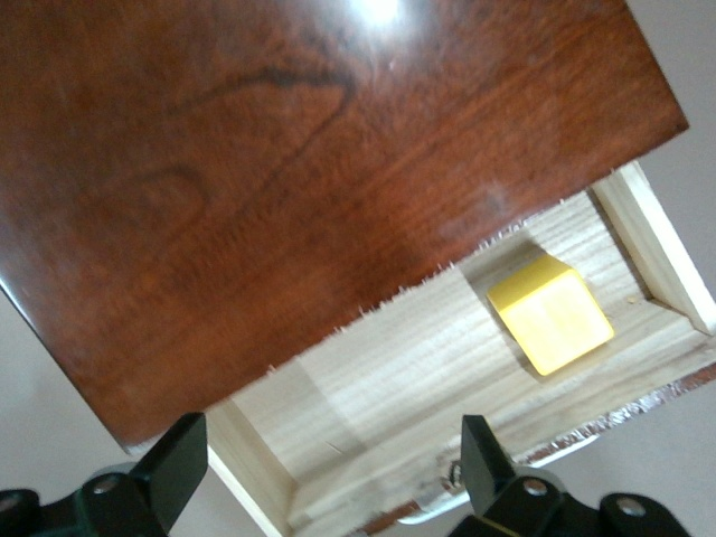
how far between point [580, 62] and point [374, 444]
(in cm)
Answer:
28.4 cm
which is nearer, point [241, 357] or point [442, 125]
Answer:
point [442, 125]
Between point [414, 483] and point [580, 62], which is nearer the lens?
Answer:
point [580, 62]
